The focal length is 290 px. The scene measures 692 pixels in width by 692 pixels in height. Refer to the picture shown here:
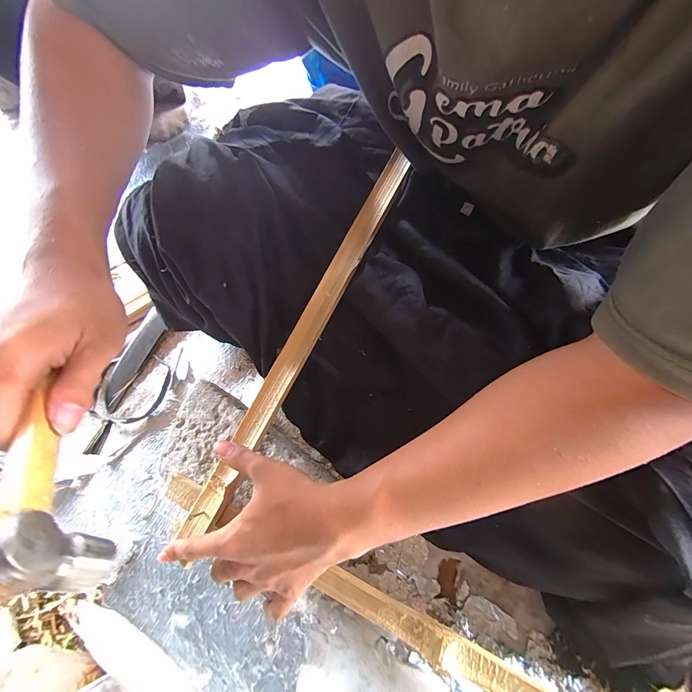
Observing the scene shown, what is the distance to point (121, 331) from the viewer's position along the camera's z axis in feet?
0.698

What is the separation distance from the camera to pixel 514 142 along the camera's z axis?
0.737 ft

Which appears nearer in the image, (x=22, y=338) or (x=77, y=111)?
(x=22, y=338)

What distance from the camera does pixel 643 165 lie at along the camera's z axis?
0.603 ft

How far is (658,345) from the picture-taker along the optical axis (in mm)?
155

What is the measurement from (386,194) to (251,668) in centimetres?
53.1

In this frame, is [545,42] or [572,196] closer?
[545,42]

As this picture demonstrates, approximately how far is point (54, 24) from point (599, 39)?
36.7cm

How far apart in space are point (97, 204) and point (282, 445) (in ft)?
0.887

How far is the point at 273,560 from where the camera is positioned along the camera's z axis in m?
0.229

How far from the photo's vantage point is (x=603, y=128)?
0.170 meters

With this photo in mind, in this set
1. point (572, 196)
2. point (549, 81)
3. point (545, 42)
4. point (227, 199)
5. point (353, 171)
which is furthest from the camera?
point (353, 171)

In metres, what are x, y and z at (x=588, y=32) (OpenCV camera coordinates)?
(0.125, -0.162, 0.151)

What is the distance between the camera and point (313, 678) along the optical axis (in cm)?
30.7

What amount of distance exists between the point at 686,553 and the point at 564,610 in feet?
0.608

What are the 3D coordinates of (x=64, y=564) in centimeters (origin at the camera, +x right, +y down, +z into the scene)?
(-13.1, 10.1, 13.6)

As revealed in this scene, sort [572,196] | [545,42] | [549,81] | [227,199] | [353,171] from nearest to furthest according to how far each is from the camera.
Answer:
[545,42] < [549,81] < [572,196] < [227,199] < [353,171]

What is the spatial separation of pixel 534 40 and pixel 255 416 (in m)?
0.334

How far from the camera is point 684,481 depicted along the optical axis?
17.5 centimetres

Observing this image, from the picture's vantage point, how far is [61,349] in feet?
0.592

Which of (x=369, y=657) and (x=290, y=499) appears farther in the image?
(x=369, y=657)

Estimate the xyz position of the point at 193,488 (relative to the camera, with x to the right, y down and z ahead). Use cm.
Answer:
(-15.4, 14.4, 29.5)

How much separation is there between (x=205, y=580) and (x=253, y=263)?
36.8 cm
